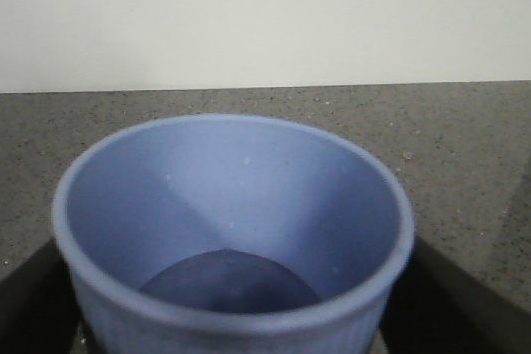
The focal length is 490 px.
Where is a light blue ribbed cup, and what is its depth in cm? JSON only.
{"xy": [230, 203], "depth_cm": 12.9}
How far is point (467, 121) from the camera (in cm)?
37.3
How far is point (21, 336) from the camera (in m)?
0.082
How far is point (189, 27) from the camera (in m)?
0.373
